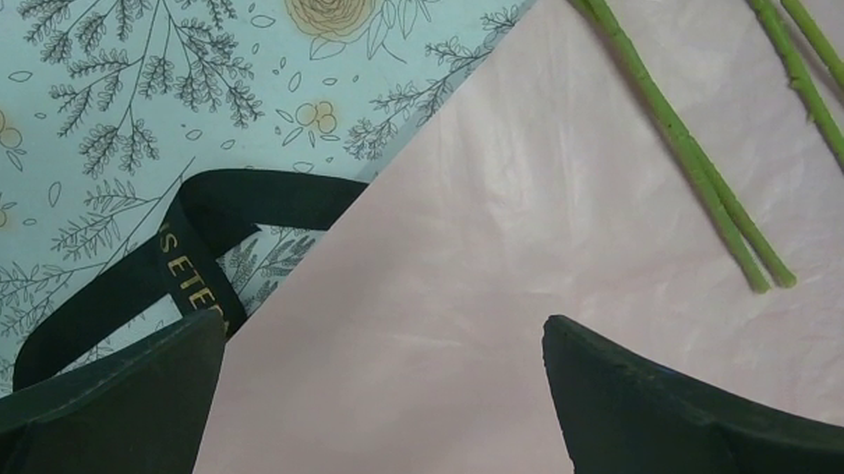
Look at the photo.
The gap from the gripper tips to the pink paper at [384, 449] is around 5.6 inches.
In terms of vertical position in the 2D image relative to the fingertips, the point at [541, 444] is further down.
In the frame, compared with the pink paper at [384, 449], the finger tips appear higher.
